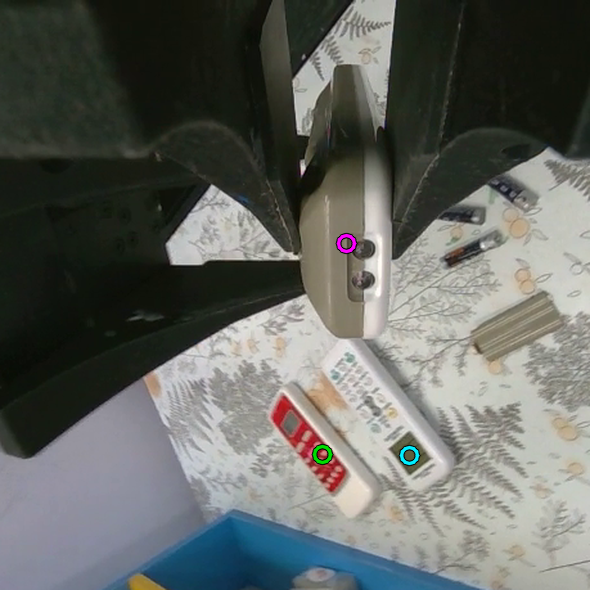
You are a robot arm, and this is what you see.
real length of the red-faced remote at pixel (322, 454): 5.1 inches
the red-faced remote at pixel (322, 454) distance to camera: 18.1 inches
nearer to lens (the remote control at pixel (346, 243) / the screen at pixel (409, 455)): the remote control
